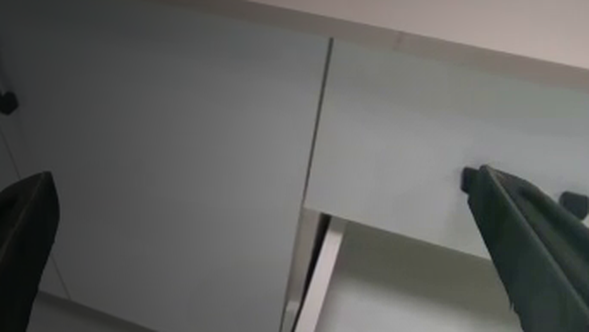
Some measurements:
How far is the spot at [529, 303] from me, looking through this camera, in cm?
10.6
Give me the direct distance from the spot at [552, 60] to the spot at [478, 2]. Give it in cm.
8.1
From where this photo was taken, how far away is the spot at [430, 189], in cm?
51.4
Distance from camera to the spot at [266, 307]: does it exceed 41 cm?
Yes
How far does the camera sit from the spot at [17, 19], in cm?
49.2
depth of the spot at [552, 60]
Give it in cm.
39.6
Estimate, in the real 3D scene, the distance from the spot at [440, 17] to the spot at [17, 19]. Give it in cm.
36.6
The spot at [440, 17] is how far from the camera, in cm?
42.1
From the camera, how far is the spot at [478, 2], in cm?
44.7
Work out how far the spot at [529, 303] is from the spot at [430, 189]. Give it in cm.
41.5
